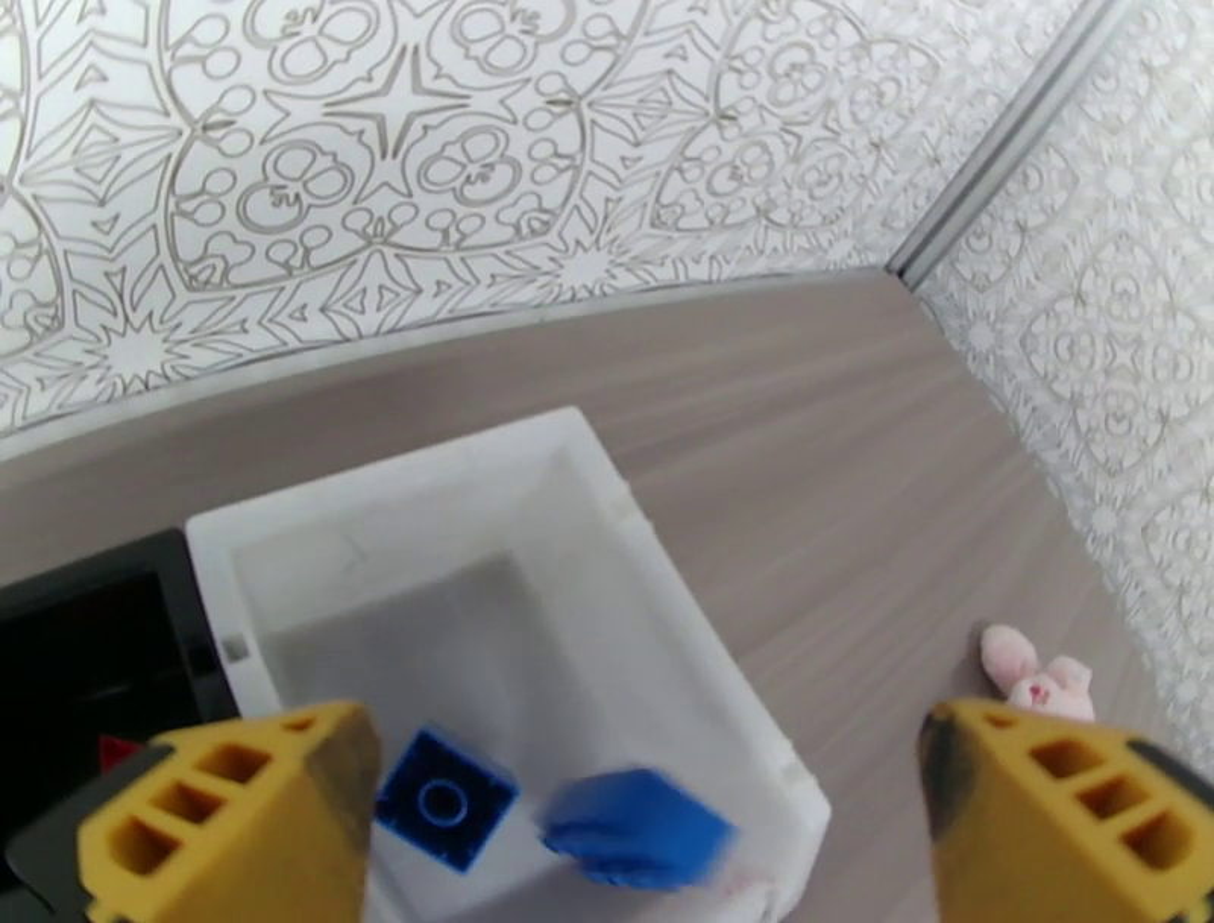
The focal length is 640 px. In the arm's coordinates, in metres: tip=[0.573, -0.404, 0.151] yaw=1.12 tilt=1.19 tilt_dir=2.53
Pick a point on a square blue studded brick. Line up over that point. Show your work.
Square blue studded brick: at (443, 797)
Spot straight below the gripper: (529, 797)
Gap right in the image ≈ -0.023 m
Gap up in the image ≈ -0.002 m
Image right, in the arm's axes = (cos(yaw), sin(yaw)) = (cos(1.12), sin(1.12)) = (0.436, 0.900)
Image up, in the arm's axes = (-sin(yaw), cos(yaw)) = (-0.900, 0.436)
Move = gap right × image right + gap up × image up = -0.023 × (0.436, 0.900) + (-0.002) × (-0.900, 0.436) = (-0.008, -0.022) m
New position = tip + move = (0.573, -0.404) + (-0.008, -0.022) = (0.565, -0.426) m
Distance to move = √((-0.008)² + (-0.022)²) = 0.023 m
Lined up before the move (within 0.02 m)? 0.023 ≥ 0.02, so no
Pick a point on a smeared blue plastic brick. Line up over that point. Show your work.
Smeared blue plastic brick: at (639, 828)
Spot straight below the gripper: (529, 797)
Gap right in the image ≈ 0.018 m
Gap up in the image ≈ -0.009 m
Image right, in the arm's axes = (cos(yaw), sin(yaw)) = (cos(1.12), sin(1.12)) = (0.436, 0.900)
Image up, in the arm's axes = (-sin(yaw), cos(yaw)) = (-0.900, 0.436)
Move = gap right × image right + gap up × image up = 0.018 × (0.436, 0.900) + (-0.009) × (-0.900, 0.436) = (0.016, 0.012) m
New position = tip + move = (0.573, -0.404) + (0.016, 0.012) = (0.589, -0.392) m
Distance to move = √(0.016² + 0.012²) = 0.02000 m
Lined up before the move (within 0.02 m)? 0.02000 ≥ 0.02, so no
